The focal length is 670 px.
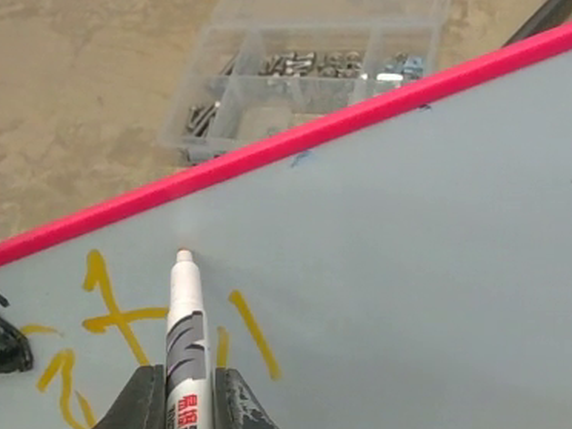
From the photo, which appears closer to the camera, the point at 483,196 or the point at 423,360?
the point at 483,196

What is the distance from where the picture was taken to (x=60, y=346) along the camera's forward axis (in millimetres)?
190

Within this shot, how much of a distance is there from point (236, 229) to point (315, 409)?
0.226 feet

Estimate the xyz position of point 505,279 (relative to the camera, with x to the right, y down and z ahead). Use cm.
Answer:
(6.0, 1.8, 19.4)

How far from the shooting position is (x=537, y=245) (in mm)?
190

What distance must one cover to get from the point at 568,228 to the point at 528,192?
0.02 metres

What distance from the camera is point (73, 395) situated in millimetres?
198

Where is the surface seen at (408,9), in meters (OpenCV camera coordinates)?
(0.100, -0.171, 0.594)

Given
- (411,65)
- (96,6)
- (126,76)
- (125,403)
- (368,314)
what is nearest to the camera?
(125,403)

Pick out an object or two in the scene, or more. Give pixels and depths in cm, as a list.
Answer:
- white marker (183, 339): 13.9 cm

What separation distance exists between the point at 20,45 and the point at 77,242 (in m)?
0.61

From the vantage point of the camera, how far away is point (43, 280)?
0.591ft

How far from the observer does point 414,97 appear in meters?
0.17

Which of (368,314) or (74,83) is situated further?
(74,83)

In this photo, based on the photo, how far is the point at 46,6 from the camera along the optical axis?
29.05 inches

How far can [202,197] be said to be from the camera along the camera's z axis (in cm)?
17.5

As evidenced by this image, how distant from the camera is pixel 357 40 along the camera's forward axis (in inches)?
22.73
